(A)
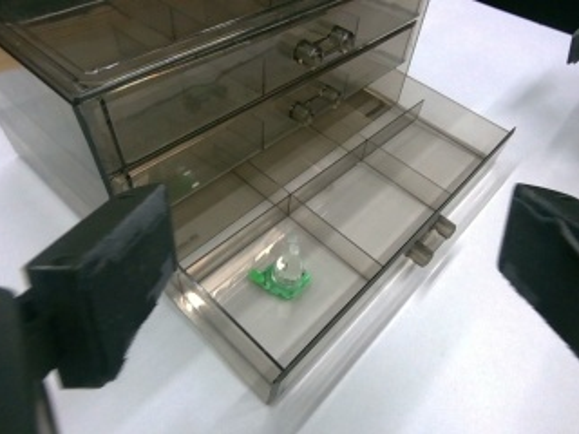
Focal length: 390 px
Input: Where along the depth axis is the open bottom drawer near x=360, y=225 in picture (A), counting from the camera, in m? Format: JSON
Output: {"value_m": 0.226}
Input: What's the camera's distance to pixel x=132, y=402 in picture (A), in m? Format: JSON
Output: {"value_m": 0.158}
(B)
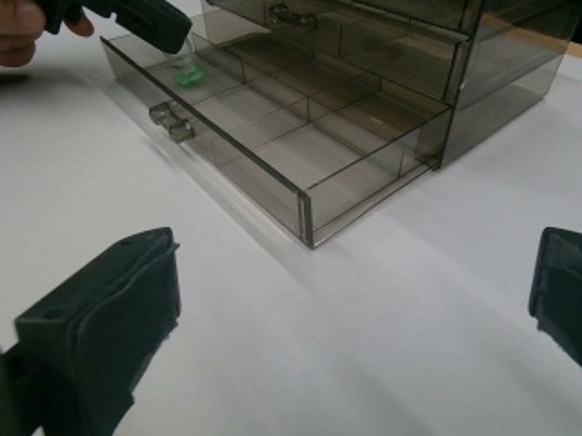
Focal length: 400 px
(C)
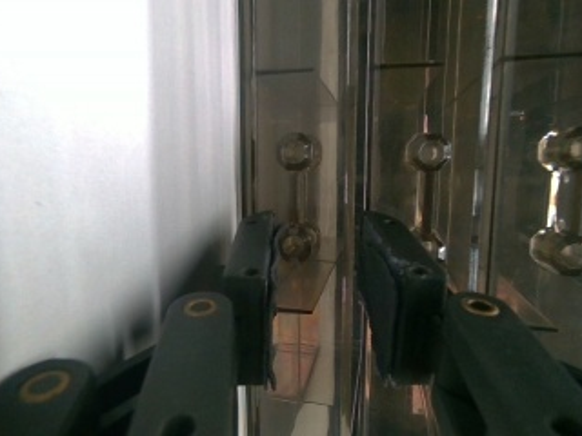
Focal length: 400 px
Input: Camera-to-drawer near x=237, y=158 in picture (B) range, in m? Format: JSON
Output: {"value_m": 0.187}
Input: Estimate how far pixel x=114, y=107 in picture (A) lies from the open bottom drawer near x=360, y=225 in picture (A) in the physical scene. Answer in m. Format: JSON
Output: {"value_m": 0.144}
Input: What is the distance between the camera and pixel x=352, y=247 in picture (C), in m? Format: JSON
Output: {"value_m": 0.103}
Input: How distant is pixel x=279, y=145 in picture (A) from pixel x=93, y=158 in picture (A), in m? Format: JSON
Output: {"value_m": 0.143}
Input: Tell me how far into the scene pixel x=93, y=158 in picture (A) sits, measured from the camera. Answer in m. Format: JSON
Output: {"value_m": 0.132}
